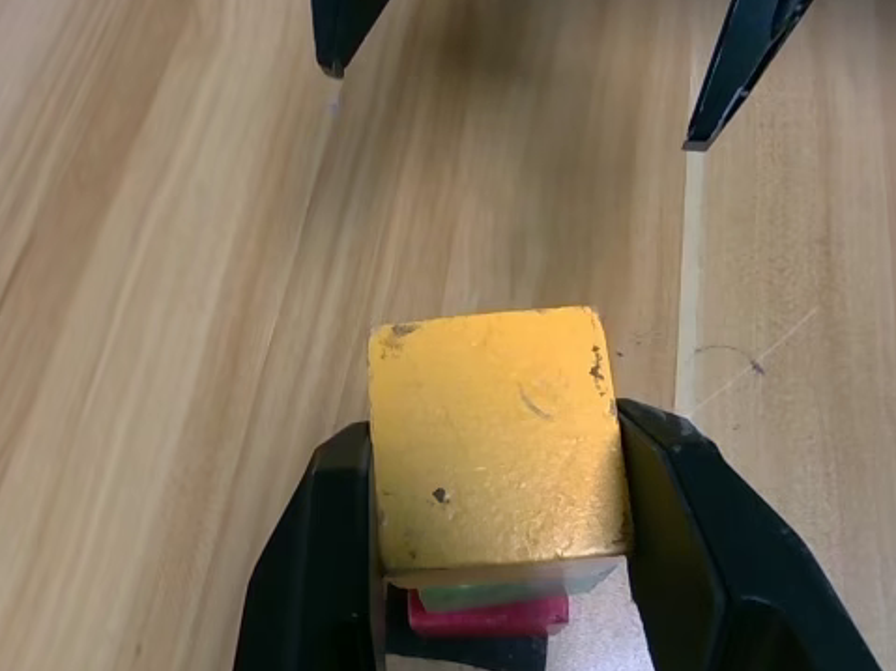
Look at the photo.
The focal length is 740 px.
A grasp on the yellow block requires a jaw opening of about 4 cm.
